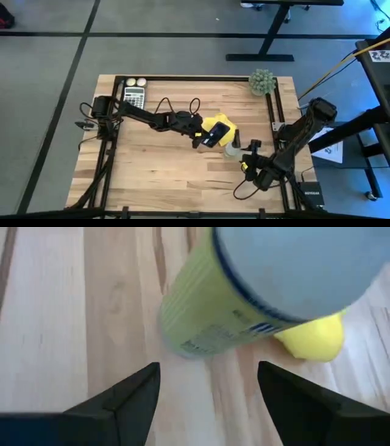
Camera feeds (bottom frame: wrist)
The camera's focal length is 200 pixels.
Measured from the fingertips in the gripper frame, the spray bottle located at (244,294) lies 8 mm to the right, 44 mm up and 19 mm back.
The forward offset of the cloth located at (314,337) from the gripper's fingertips along the approach axis is 82 mm.
Taken left-right from the claw, the cloth located at (314,337) is located 105 mm to the right.
